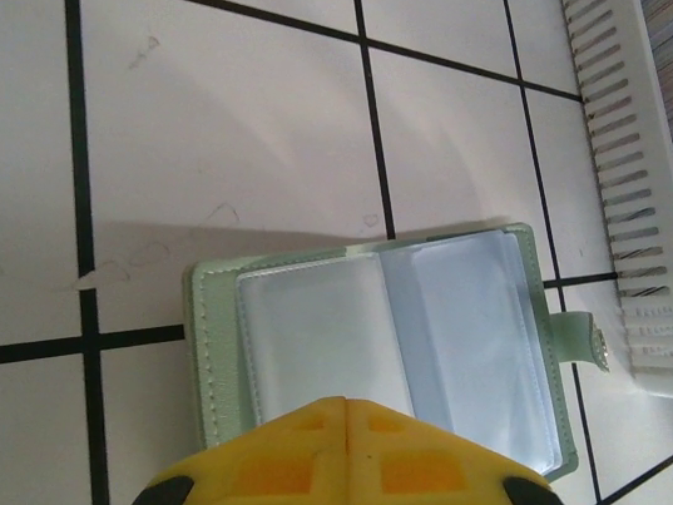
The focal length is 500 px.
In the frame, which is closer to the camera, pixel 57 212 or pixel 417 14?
pixel 57 212

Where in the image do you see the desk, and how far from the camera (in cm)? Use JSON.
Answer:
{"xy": [223, 104], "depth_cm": 14.8}

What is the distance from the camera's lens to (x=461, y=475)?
0.066 metres

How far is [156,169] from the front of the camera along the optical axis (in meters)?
0.133

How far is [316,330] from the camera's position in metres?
0.142

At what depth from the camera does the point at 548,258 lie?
0.758 ft

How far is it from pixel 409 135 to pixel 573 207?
112 millimetres

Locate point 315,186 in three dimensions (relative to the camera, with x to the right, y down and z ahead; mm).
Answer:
(-7, -22, 163)

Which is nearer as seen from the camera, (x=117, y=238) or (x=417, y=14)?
(x=117, y=238)

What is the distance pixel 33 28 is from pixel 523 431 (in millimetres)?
201

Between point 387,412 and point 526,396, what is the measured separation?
0.127 m

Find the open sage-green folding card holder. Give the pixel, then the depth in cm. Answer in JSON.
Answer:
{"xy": [436, 330], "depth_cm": 16.9}

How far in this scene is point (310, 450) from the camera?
72 mm

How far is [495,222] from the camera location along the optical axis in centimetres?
21.3

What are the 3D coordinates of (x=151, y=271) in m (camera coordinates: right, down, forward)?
(-0.048, 0.005, 0.128)

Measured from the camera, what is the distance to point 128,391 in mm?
121

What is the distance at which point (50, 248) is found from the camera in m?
0.116

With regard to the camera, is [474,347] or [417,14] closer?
[474,347]

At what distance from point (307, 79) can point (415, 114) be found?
50 millimetres
